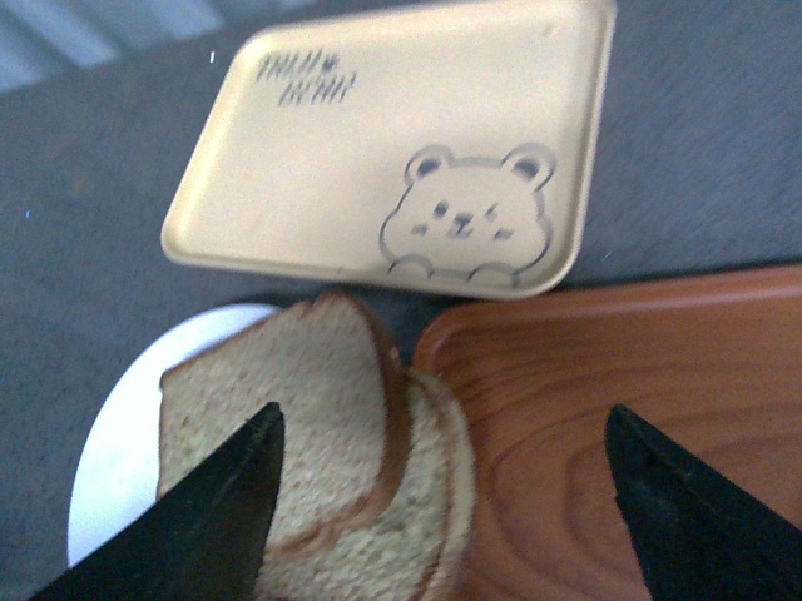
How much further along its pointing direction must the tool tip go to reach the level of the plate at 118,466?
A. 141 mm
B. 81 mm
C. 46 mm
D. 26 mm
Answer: A
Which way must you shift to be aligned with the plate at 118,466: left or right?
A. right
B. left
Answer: B
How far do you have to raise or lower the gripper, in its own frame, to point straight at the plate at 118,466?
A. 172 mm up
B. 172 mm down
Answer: B
